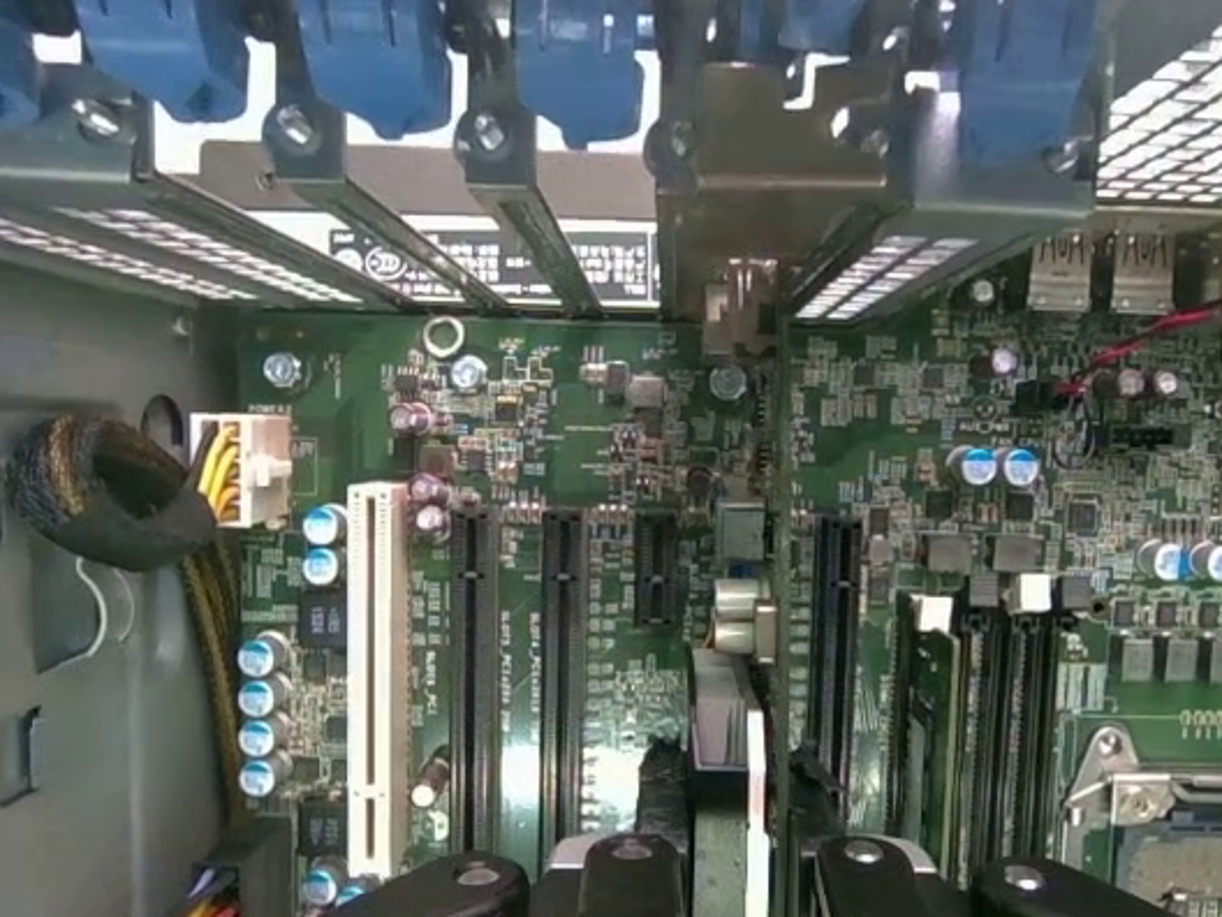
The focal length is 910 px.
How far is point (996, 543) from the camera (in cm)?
20.8
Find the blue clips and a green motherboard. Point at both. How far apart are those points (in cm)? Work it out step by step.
Blue clips: pixel (364, 24), depth ≈ 8.0 cm
Green motherboard: pixel (551, 417), depth ≈ 20.6 cm
Gap in the image plane ≈ 2.4 cm
Depth gap = 20.6 − 8.0 = 12.6 cm
Straight-line distance = √(gap in the image plane² + depth gap²) = √(2.4² + 12.6²) = 12.8 cm
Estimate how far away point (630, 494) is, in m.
0.208
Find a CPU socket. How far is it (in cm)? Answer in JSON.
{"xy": [1211, 823], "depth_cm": 21.4}
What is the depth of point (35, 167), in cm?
9.5
